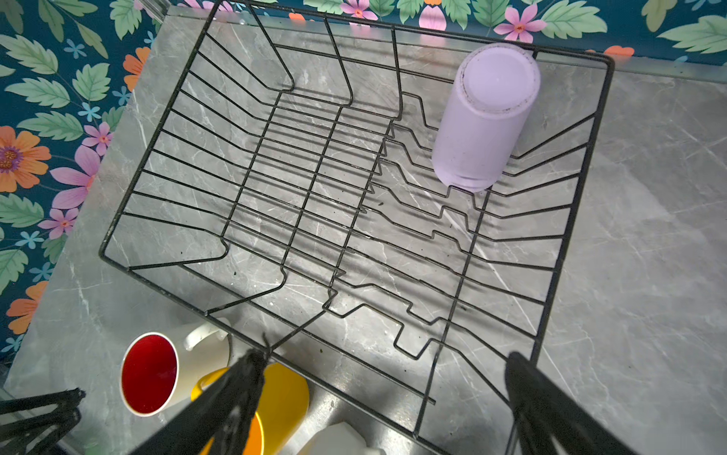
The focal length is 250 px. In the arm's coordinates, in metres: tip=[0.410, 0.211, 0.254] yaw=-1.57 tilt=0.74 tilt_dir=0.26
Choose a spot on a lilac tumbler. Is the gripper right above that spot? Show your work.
Lilac tumbler: at (485, 118)
Where the gripper would land: (420, 309)
Offset right in the image ≈ 0.065 m
Offset up in the image ≈ 0.141 m
Image right, in the arm's axes = (cos(yaw), sin(yaw)) = (cos(-1.57), sin(-1.57)) = (0.001, -1.000)
Image up, in the arm's axes = (-sin(yaw), cos(yaw)) = (1.000, 0.001)
Move = offset right × image right + offset up × image up = 0.065 × (0.001, -1.000) + 0.141 × (1.000, 0.001) = (0.141, -0.065) m
New position = tip + move = (0.410, 0.211) + (0.141, -0.065) = (0.551, 0.146) m
Length of the move = √(0.141² + (-0.065)²) = 0.155 m
Lined up (within 0.02 m)? 0.155 ≥ 0.02, so no
